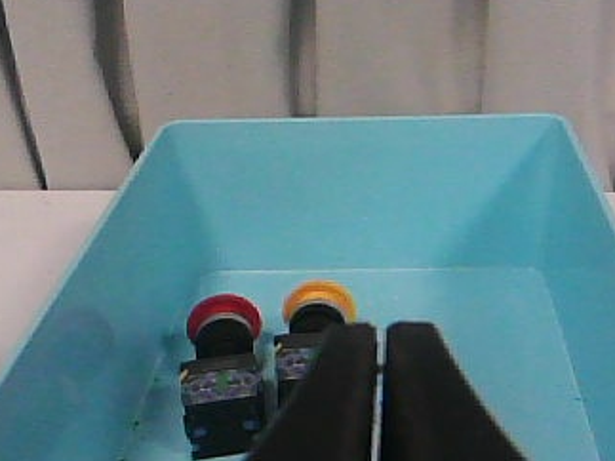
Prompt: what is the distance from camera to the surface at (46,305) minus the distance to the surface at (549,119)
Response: -0.150 m

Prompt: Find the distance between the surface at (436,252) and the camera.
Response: 0.566 m

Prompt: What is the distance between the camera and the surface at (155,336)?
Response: 0.501 m

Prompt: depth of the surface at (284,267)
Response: 0.579 m

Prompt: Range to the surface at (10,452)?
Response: 0.333 m

